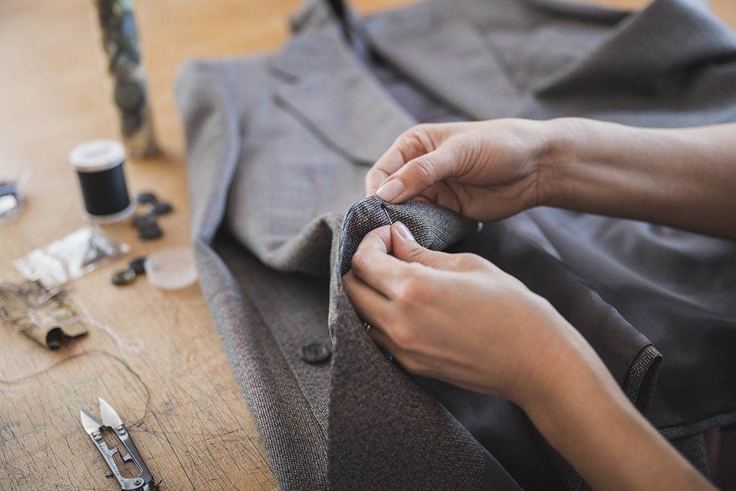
Seen from the camera, the white plastic packet at column 70, row 257 lies at a depth of 432 millimeters.
A straight line from the black thread spool at column 102, row 180 to the white plastic packet at column 70, row 257 would be 53 millimeters long.
A straight line from the round plastic container at column 171, row 268 to point column 649, row 103 would be 332 millimeters long.
